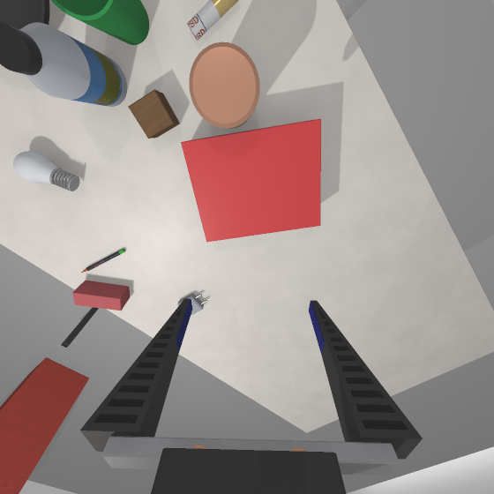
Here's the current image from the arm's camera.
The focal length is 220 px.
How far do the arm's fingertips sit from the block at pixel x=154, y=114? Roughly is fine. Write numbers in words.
Two hundred seventy-six millimetres.

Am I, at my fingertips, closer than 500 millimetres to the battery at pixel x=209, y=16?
Yes.

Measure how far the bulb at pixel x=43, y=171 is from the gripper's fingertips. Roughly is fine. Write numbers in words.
Three hundred sixty-four millimetres.

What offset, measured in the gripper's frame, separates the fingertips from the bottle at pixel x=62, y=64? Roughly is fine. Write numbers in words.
Left one hundred seventy-two millimetres, up one hundred fifty-two millimetres, forward one hundred forty-two millimetres.

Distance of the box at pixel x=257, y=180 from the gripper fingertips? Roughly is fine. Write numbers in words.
One hundred ninety-seven millimetres.

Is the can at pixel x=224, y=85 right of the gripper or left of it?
Left.

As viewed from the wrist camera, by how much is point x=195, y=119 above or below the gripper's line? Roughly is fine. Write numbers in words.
Up one hundred nine millimetres.

